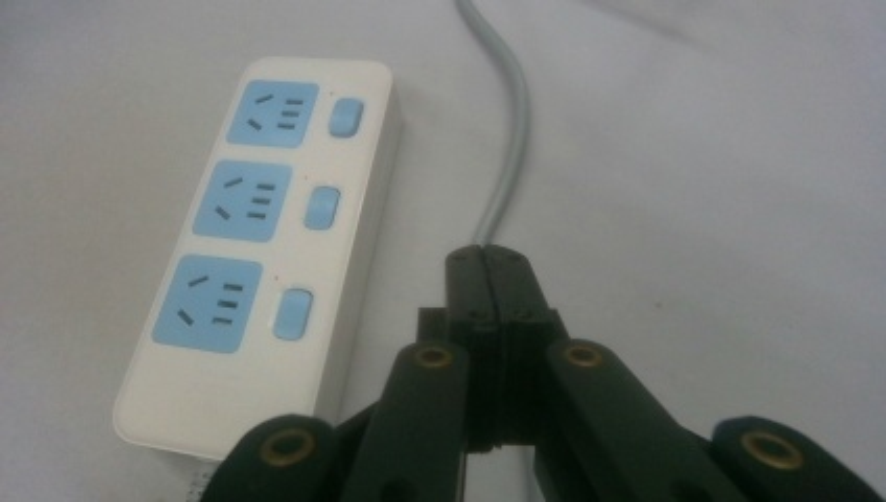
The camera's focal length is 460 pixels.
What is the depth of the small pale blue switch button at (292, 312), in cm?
15.6
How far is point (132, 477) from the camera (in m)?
0.172
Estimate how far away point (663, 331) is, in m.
0.176
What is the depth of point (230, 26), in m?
0.256
